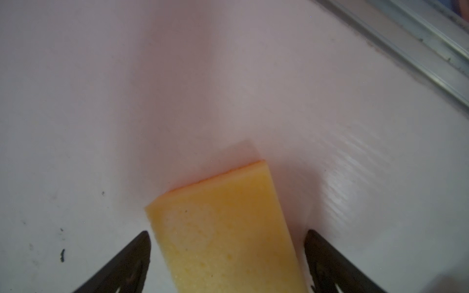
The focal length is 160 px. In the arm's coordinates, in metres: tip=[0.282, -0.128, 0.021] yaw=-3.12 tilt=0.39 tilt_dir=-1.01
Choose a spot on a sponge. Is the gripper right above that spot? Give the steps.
Sponge: pixel (215, 221)
Where the gripper would land: (223, 239)
Offset right in the picture ≈ -0.002 m
Offset up in the picture ≈ 0.016 m
Picture right, in the arm's axes = (cos(yaw), sin(yaw)) = (cos(-3.12), sin(-3.12)) = (-1.000, -0.022)
Picture up, in the arm's axes = (-sin(yaw), cos(yaw)) = (0.022, -1.000)
Move = offset right × picture right + offset up × picture up = -0.002 × (-1.000, -0.022) + 0.016 × (0.022, -1.000) = (0.002, -0.016) m
New position = tip + move = (0.282, -0.128) + (0.002, -0.016) = (0.284, -0.144) m
Length of the move = √(0.002² + (-0.016)²) = 0.016 m
Lined up (within 0.02 m)? 0.016 < 0.02, so yes
